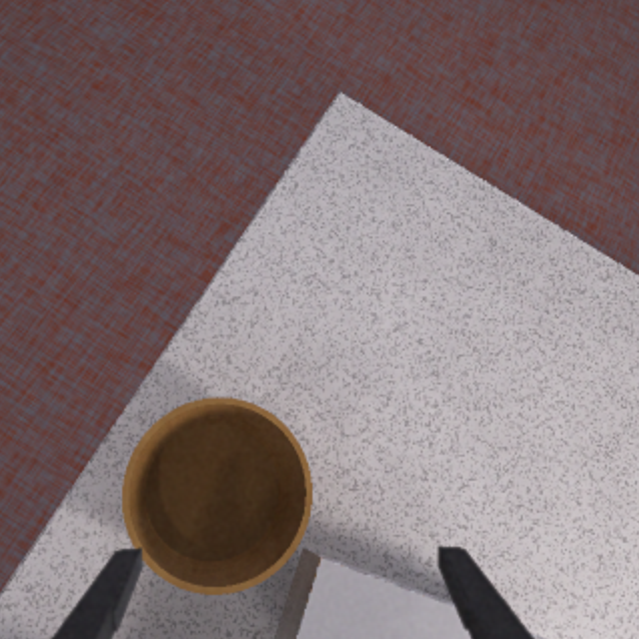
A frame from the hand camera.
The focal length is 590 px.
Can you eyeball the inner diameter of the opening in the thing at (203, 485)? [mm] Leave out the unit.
91

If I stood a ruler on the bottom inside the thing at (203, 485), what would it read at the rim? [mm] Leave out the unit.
69

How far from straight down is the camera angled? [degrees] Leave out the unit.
20

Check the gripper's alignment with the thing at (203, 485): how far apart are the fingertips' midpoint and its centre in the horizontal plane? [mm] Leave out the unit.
17

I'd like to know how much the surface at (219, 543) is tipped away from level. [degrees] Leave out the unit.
0

